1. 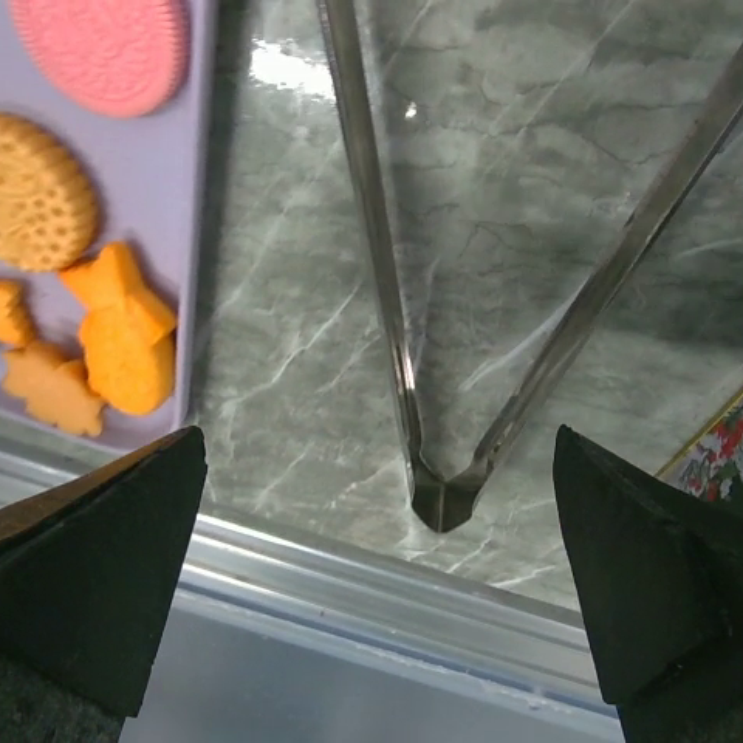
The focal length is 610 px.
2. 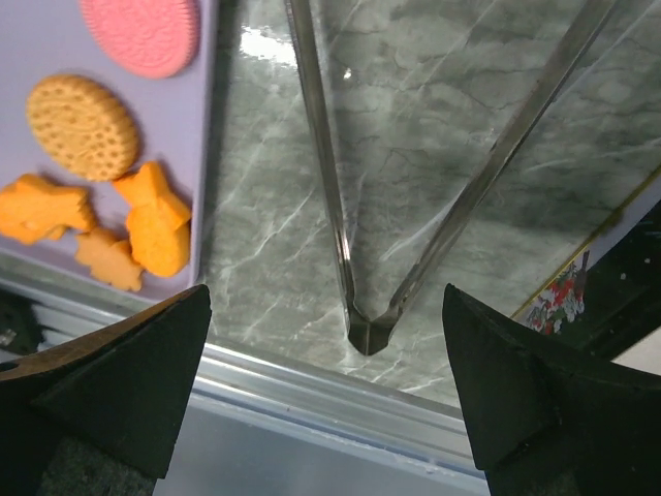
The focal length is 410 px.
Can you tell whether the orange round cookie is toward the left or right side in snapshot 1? left
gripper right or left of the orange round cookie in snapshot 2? right
